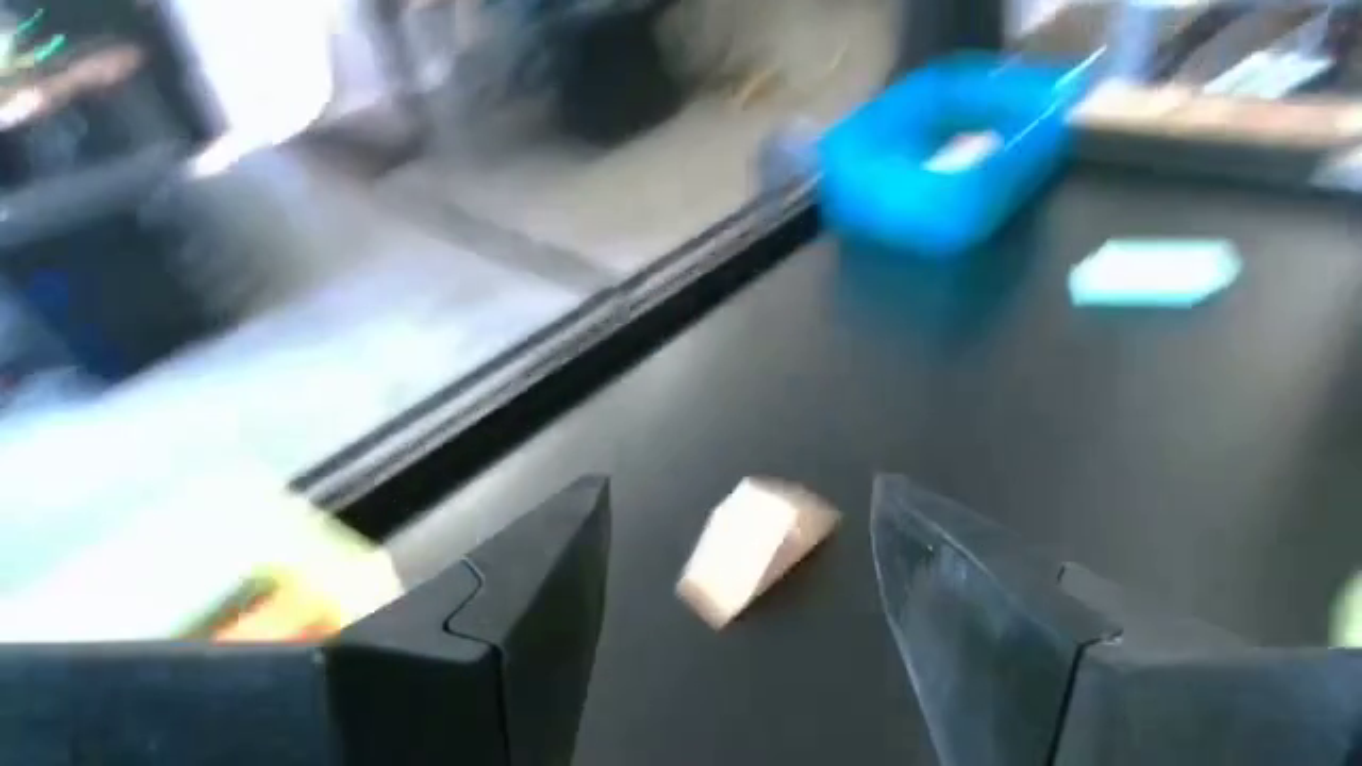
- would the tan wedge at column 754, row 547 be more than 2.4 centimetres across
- Yep.
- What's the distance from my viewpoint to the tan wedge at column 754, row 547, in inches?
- 10.7 inches.
